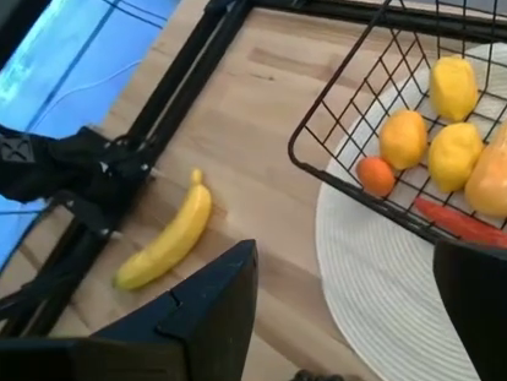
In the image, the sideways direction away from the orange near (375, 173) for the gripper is left.
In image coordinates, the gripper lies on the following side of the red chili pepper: left.
